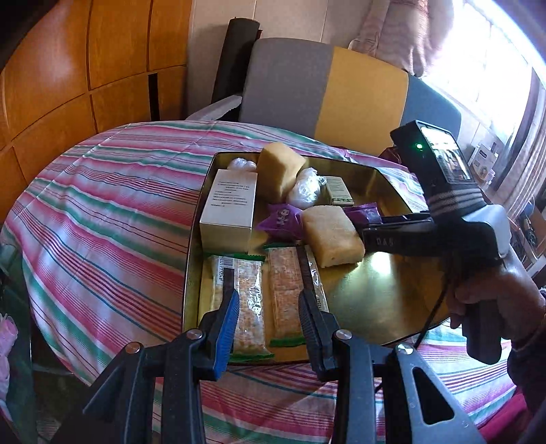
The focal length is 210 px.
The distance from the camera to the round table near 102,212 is 0.259 meters.
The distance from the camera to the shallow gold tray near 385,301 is 0.216 meters.
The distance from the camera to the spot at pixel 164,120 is 0.974 meters.
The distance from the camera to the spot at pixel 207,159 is 0.373 meters.
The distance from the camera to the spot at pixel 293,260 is 0.213 meters.
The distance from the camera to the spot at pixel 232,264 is 0.197 meters.
